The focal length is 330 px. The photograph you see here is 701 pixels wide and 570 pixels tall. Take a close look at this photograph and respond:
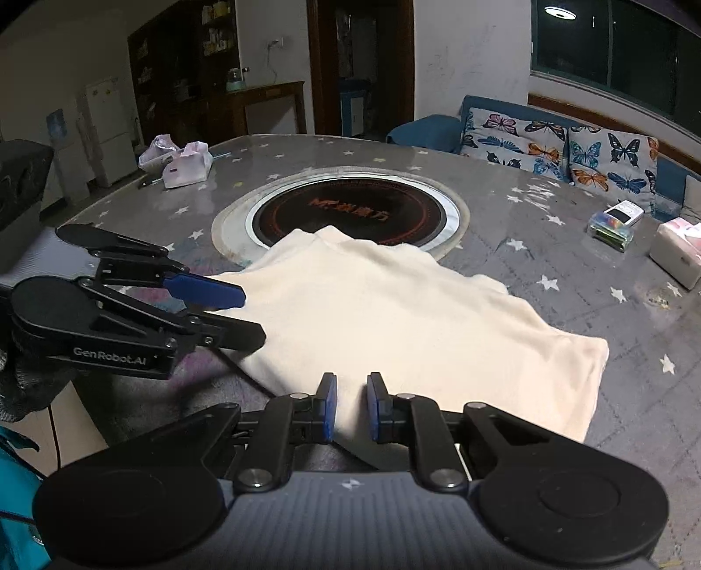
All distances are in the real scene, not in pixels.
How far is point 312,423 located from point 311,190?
0.411m

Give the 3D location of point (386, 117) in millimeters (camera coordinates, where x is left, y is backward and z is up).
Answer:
(-421, -3350, 2166)

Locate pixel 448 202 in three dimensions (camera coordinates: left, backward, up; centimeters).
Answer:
(-13.0, -40.3, 13.2)

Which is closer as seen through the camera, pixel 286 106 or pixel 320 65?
pixel 320 65

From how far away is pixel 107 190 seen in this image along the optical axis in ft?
9.899

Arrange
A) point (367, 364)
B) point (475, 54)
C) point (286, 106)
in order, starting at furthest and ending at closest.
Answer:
point (286, 106) > point (475, 54) > point (367, 364)

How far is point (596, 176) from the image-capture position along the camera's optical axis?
1.330 meters

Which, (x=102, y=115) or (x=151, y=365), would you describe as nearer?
(x=151, y=365)

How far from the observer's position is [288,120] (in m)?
2.466

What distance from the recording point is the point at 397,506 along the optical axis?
48mm

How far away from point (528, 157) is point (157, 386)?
189.0 centimetres

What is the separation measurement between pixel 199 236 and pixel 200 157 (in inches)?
9.62

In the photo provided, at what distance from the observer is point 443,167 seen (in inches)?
20.37

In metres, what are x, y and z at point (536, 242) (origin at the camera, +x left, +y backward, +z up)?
(-0.210, -0.319, 0.068)

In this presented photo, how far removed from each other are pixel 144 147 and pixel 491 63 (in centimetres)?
417.3

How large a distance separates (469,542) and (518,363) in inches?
6.25

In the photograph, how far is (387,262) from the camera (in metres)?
0.260

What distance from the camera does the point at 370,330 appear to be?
20.3cm

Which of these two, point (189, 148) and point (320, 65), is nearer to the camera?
point (189, 148)

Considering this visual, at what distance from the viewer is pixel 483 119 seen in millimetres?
1594

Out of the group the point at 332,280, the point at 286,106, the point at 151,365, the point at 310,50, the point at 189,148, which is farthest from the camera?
the point at 286,106

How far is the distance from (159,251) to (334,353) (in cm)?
14.1

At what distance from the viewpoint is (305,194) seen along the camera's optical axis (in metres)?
0.440
